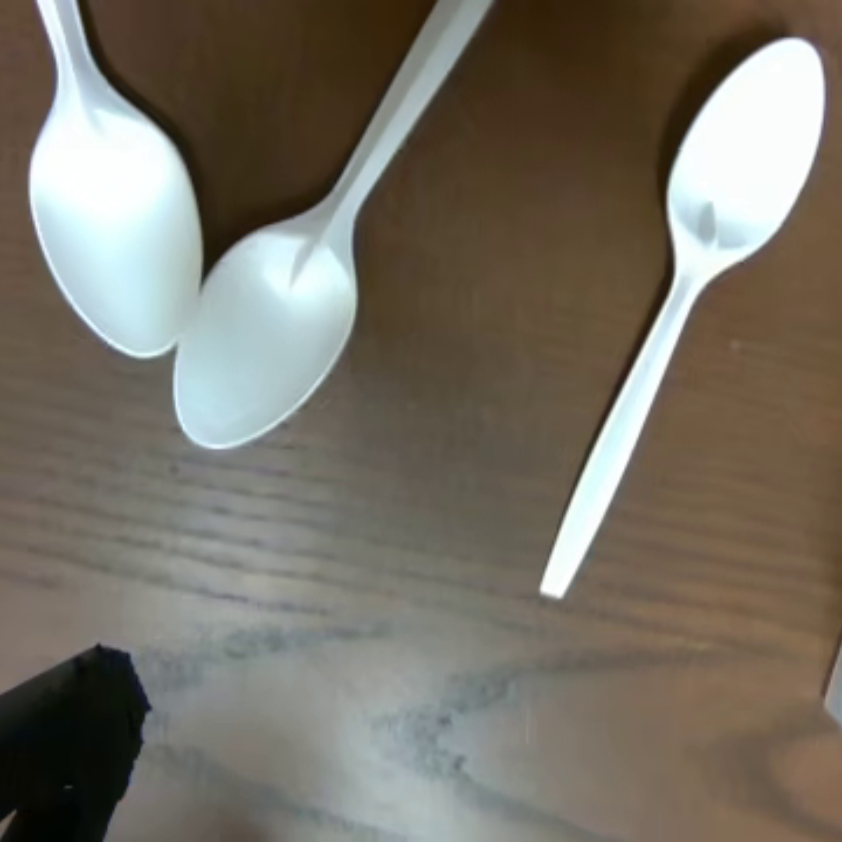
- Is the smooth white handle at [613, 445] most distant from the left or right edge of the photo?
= left
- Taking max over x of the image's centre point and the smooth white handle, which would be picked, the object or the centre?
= the object
